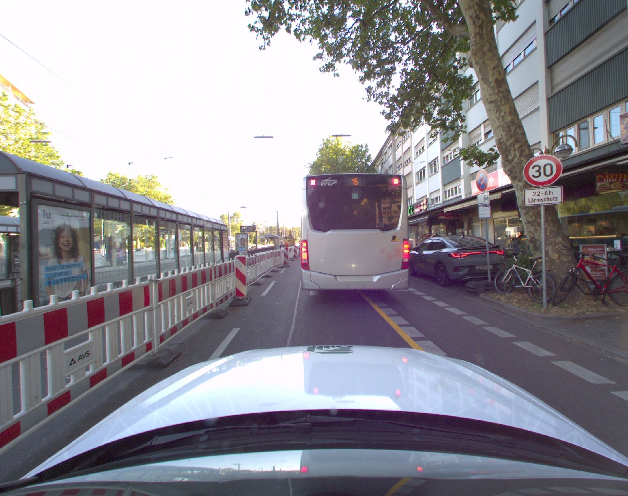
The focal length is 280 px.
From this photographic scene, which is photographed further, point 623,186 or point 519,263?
point 623,186

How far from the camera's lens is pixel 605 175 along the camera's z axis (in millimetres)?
8022

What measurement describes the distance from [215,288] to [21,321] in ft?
9.47

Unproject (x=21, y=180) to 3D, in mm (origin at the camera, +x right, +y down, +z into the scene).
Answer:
(-4755, -1098, 4751)

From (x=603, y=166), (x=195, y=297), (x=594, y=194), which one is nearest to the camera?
(x=195, y=297)

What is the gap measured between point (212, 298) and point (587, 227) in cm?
2097

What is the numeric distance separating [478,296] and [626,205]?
46.3ft

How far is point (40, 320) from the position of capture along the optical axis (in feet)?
16.3

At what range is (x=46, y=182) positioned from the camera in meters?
5.04

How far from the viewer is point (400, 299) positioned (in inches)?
250

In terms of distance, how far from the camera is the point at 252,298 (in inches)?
294

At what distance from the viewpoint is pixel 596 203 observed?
44.6 feet

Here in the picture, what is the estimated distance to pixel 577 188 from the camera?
10.4m

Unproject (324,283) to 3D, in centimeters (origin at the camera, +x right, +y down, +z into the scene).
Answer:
(25, 79, 638)

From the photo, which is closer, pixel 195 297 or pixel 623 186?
pixel 195 297

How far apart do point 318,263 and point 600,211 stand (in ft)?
62.2

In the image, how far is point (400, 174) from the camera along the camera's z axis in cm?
633

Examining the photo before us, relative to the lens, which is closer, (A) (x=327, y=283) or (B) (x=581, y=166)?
(A) (x=327, y=283)

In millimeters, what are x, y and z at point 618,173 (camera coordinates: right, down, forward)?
(9222, -2210, 7995)

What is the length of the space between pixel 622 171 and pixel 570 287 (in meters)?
7.11

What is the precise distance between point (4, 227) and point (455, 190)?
25.6 meters

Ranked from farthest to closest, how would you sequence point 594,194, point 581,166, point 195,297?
point 594,194 → point 581,166 → point 195,297

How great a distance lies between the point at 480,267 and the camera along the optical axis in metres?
8.06
